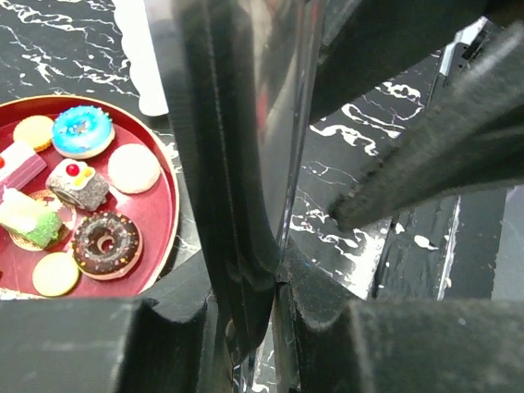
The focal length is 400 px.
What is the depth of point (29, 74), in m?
0.524
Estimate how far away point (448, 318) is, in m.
0.033
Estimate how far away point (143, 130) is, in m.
0.469
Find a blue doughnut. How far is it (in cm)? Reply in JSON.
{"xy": [83, 129], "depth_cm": 45.6}
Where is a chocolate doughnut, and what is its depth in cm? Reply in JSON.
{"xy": [107, 264], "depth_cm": 38.9}
